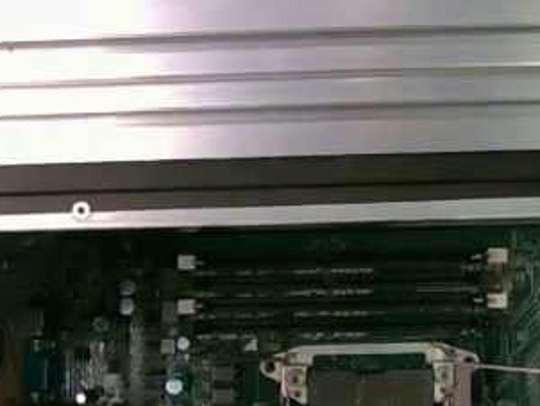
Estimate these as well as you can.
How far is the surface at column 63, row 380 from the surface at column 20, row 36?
About 18.0 cm.
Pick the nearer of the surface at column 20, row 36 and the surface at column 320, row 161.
The nearer one is the surface at column 320, row 161.
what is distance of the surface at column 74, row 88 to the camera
38.2 cm.
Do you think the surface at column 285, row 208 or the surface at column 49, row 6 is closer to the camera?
The surface at column 285, row 208 sits closer.
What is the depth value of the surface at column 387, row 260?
I'd say 33.3 cm.
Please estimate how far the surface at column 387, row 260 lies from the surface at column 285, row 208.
Roughly 15.2 cm.
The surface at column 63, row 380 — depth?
34.5 cm from the camera.
